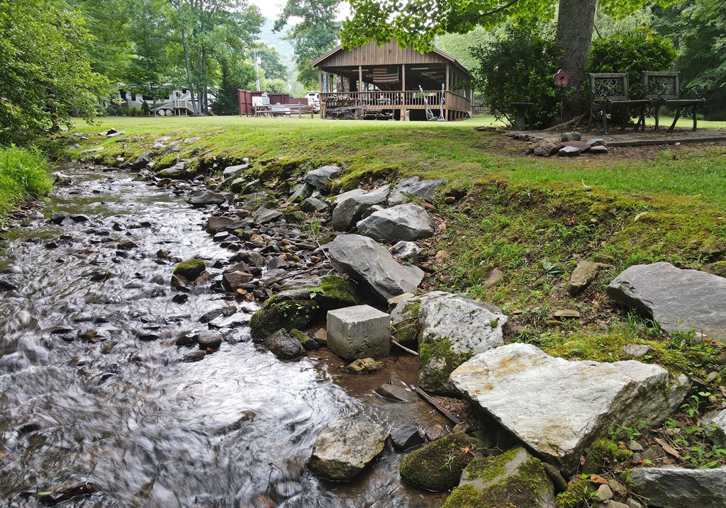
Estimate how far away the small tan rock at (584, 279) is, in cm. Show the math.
Endpoints: (594, 262), (571, 295)
Real span ≈ 37.6 cm
Span in the image = √((594 - 571)² + (295 - 262)²) = 40 px
Focal length ≈ 460 px
Depth = focal length · real span / span in the image = 460 · 37.6 / 40 = 432.4 cm
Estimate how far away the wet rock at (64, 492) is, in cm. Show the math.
Endpoints: (38, 500), (99, 487)
Real span ≈ 38.0 cm
Span in the image = √((99 - 38)² + (500 - 487)²) = 62 px
Depth = focal length · real span / span in the image = 460 · 38.0 / 62 = 281.9 cm
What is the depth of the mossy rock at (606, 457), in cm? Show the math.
Endpoints: (581, 472), (629, 450)
Real span ≈ 29.8 cm
Span in the image = √((629 - 581)² + (472 - 450)²) = 53 px
Depth = focal length · real span / span in the image = 460 · 29.8 / 53 = 258.6 cm
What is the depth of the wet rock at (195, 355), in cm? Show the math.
Endpoints: (181, 358), (206, 353)
Real span ≈ 24.4 cm
Span in the image = √((206 - 181)² + (358 - 353)²) = 25 px
Depth = focal length · real span / span in the image = 460 · 24.4 / 25 = 449.0 cm
